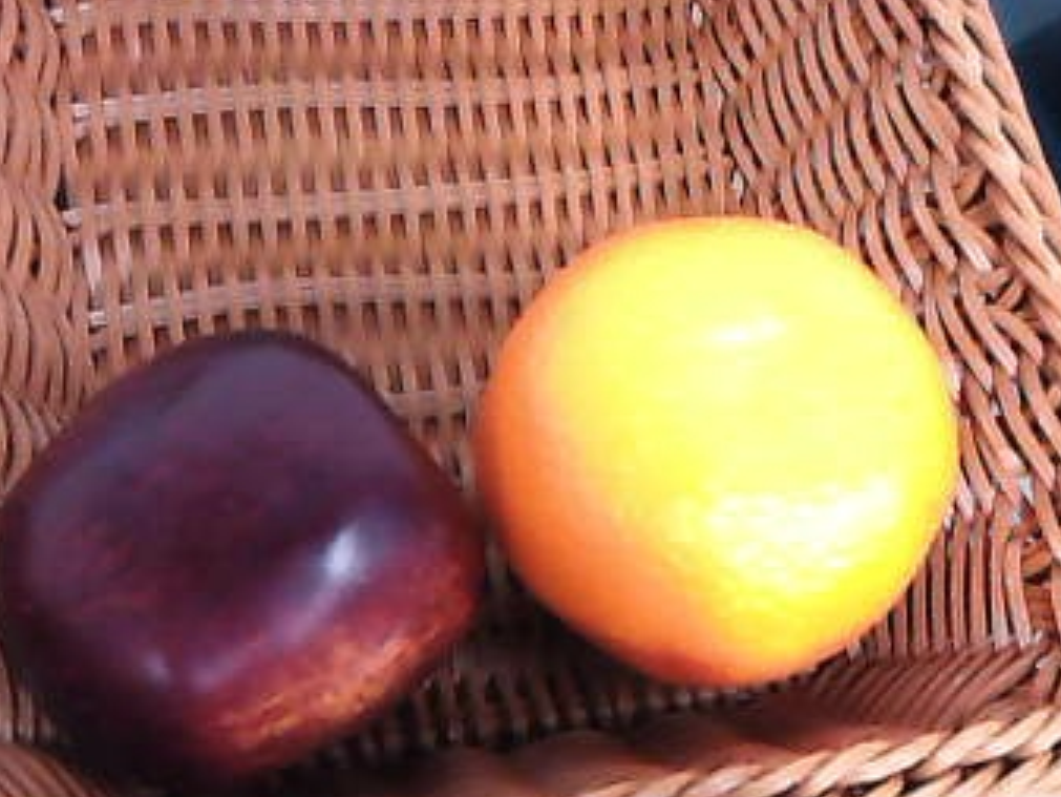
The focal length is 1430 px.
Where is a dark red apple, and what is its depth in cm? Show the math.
Position in the image: (234, 559)
Opposite edges: (54, 717), (393, 421)
Size in the image = sqrt((393 - 54)^2 + (717 - 421)^2) = 450 px
True size ≈ 6.1 cm
Depth = focal length * true size / size in the image = 1430 * 6.1 / 450 = 19.4 cm
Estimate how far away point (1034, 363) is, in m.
0.241
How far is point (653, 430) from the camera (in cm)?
20.7
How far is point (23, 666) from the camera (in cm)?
19.7
